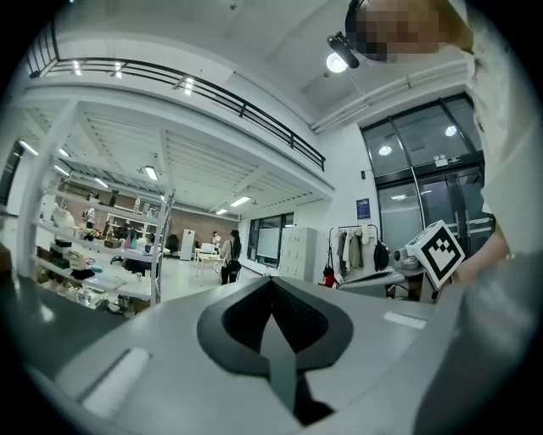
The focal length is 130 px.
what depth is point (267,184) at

Approximately 3.50 m

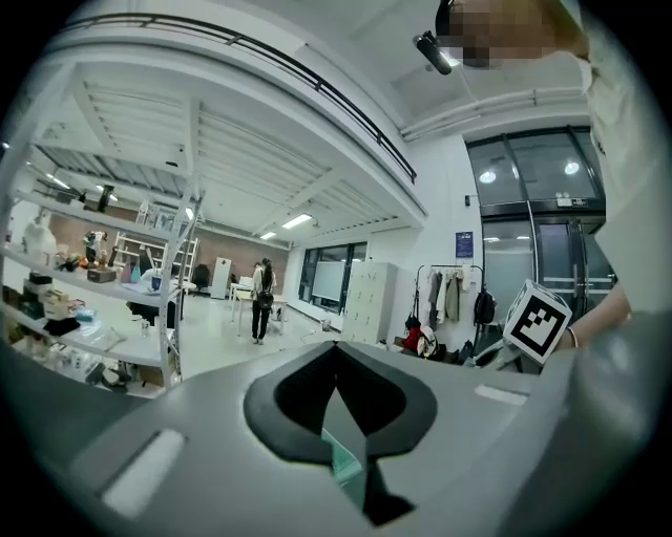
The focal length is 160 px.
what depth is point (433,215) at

Approximately 2.85 m

